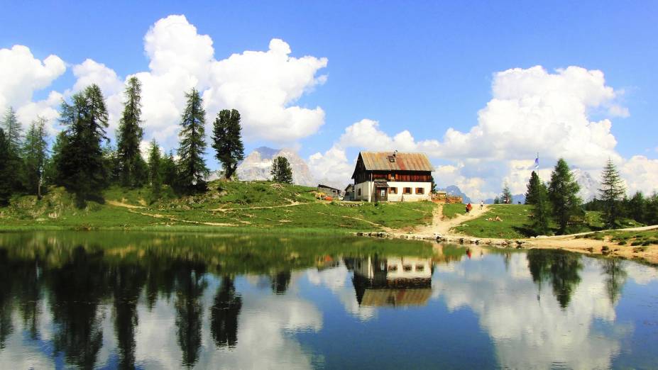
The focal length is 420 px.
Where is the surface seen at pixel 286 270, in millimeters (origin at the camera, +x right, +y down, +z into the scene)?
(-3560, 7150, 35281)

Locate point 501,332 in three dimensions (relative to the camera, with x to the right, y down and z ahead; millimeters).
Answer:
(8021, 6882, 19625)

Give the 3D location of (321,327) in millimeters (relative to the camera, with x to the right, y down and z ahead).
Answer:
(-367, 6681, 19812)

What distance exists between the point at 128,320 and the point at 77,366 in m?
5.50

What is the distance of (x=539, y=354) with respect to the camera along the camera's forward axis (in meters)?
16.9

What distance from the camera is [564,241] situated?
205ft

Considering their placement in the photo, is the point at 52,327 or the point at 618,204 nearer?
the point at 52,327

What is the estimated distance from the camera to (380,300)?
25.4m

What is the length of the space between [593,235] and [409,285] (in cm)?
4737

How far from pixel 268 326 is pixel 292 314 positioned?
2480mm

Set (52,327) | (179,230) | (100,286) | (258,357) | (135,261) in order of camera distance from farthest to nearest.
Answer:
(179,230) → (135,261) → (100,286) → (52,327) → (258,357)

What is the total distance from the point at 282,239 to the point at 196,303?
38.2 m

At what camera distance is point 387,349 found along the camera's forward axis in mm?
16828

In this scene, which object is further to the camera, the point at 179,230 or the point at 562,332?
the point at 179,230

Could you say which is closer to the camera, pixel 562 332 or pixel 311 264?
pixel 562 332

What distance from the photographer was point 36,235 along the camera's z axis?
58562 mm

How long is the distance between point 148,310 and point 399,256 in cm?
2802

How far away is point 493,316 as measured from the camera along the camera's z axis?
22422 mm

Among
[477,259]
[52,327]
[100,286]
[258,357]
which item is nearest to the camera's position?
[258,357]

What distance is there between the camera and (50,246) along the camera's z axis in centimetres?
4678

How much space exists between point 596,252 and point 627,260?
25.0ft

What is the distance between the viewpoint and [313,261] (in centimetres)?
4047

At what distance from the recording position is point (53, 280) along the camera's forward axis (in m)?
28.5
